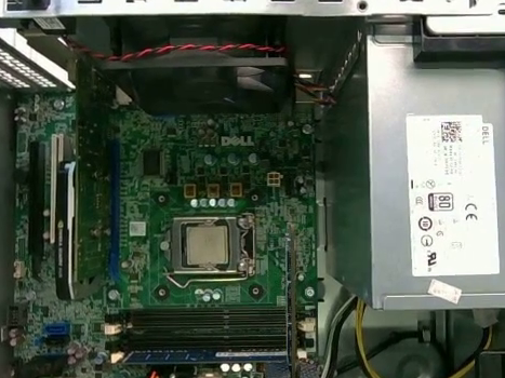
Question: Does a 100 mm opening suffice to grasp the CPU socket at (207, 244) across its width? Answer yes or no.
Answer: yes

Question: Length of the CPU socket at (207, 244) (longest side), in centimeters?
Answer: 6.7

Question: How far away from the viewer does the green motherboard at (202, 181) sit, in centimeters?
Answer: 34.6

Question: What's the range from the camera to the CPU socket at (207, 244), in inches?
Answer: 13.4

